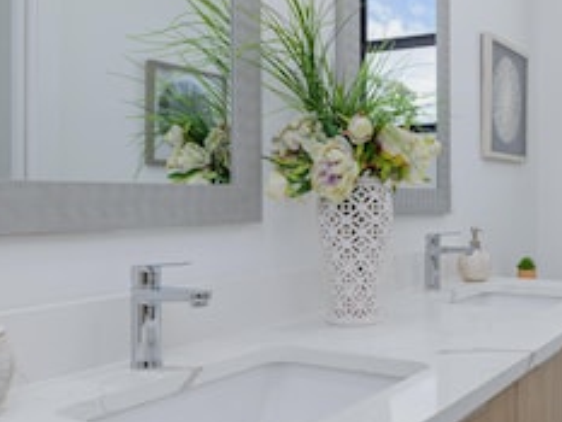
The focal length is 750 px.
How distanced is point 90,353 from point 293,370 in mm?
318

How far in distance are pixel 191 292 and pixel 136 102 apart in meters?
0.35

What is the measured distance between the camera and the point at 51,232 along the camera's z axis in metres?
1.10

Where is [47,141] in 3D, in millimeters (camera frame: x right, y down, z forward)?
(-317, -94, 1121)

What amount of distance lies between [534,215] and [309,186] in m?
1.85

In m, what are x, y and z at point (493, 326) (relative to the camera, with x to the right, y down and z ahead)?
(0.42, 0.23, 1.40)

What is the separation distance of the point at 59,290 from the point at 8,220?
5.2 inches

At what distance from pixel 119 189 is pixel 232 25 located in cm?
40

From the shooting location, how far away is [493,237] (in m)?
2.58

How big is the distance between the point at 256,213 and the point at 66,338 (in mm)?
478

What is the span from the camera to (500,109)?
2608 millimetres

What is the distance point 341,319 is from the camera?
4.85 feet

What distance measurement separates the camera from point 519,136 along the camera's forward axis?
2777 mm

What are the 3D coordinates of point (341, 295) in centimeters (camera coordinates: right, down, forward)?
(13, 17, 148)

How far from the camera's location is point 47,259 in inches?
43.7

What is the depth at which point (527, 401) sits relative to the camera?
115 centimetres

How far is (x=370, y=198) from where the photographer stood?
1487 millimetres

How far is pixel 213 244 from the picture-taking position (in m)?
1.39
